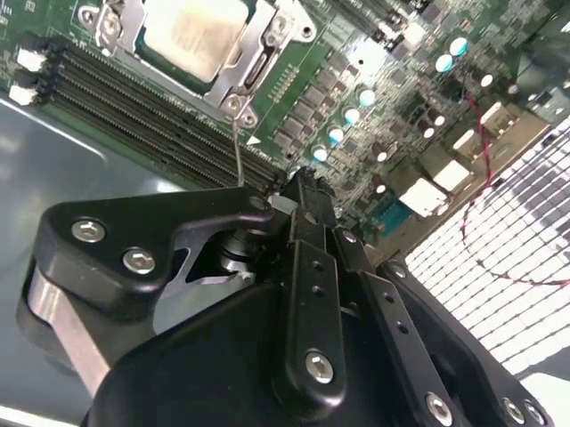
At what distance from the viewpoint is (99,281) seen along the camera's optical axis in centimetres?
6.4

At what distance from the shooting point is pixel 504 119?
18.4cm

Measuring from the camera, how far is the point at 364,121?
0.202 m

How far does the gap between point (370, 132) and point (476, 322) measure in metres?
0.114

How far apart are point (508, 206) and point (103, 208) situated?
0.171 metres

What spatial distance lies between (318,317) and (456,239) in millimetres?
138

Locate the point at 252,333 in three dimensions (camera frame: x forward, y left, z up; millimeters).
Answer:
(71, 6, -24)

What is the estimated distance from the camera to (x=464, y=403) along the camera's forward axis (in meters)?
0.083

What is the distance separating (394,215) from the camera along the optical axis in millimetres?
226

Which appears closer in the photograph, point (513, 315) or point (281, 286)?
point (281, 286)

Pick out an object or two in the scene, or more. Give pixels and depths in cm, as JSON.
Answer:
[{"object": "covered cpu", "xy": [191, 30], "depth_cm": 17.0}, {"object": "raised locking lever", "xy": [238, 151], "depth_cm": 21.0}]

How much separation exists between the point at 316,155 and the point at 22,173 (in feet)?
0.559

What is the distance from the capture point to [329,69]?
185mm

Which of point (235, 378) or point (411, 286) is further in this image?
point (411, 286)

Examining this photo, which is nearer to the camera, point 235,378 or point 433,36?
point 235,378

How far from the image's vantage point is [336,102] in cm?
19.6

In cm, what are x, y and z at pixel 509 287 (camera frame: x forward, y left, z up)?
(14.6, -9.5, -3.2)

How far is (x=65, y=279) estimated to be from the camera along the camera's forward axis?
6.6 cm
